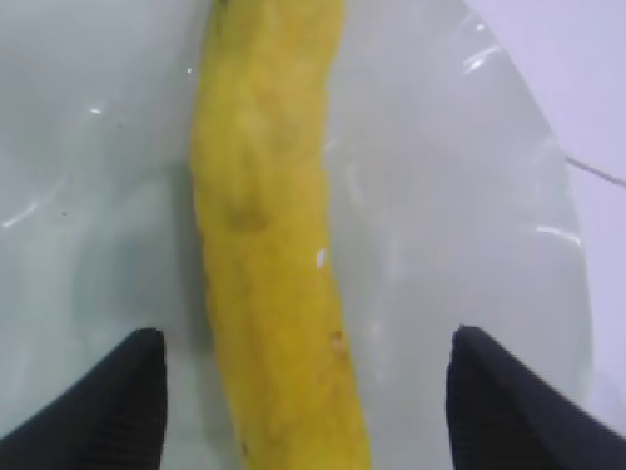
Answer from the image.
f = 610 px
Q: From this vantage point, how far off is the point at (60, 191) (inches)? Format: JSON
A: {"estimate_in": 7.1}
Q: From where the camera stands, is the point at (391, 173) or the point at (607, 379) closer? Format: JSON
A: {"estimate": "point at (391, 173)"}
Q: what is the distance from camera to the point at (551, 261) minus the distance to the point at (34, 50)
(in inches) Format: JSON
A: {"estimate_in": 3.8}
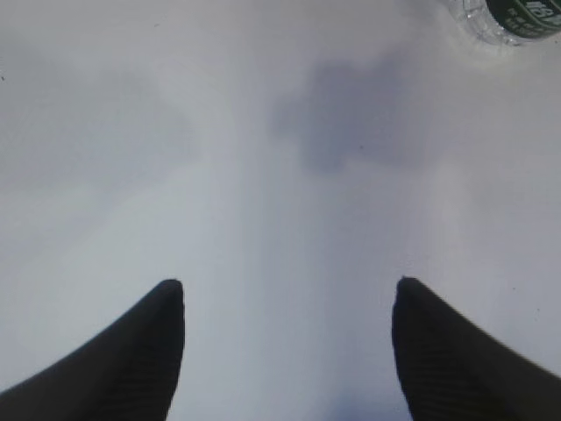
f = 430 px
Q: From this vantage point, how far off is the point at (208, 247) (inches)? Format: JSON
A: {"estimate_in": 10.1}
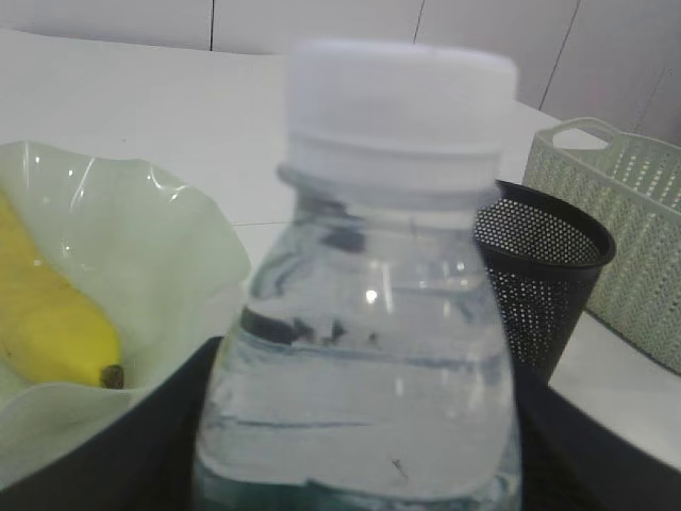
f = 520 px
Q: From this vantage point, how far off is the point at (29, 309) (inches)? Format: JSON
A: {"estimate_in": 8.6}
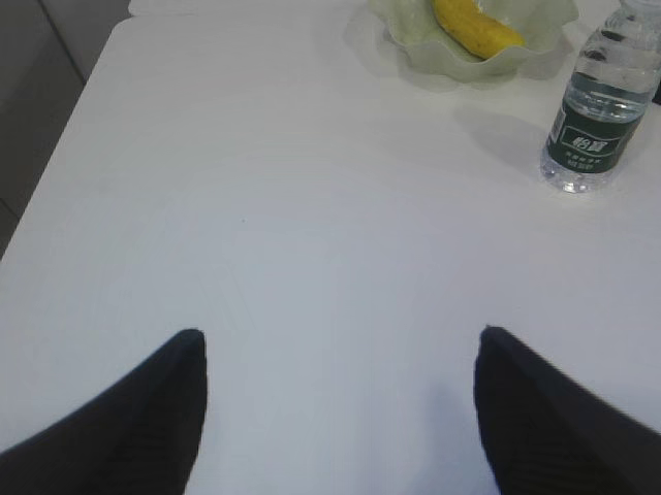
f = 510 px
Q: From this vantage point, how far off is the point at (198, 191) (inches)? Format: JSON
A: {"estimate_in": 18.1}
